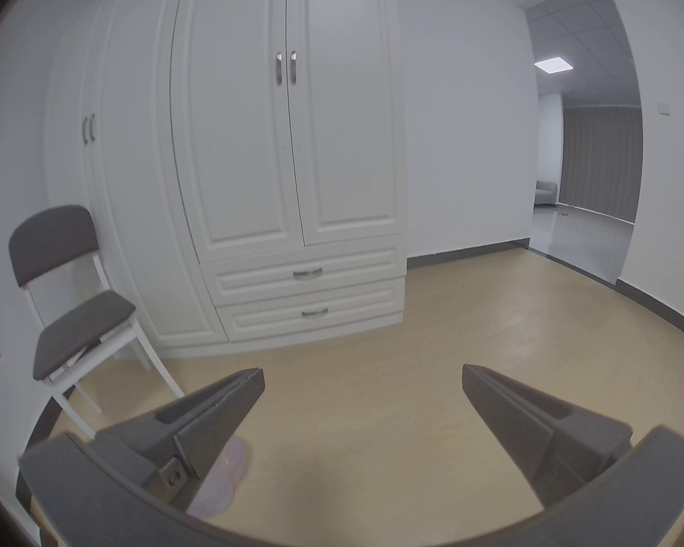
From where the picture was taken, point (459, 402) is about 593 millimeters away.
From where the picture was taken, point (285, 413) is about 646 millimeters away.
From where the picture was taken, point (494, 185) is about 1373 millimeters away.
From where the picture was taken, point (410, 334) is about 941 millimeters away.
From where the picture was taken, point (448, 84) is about 1007 millimeters away.
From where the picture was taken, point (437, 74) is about 972 millimeters away.
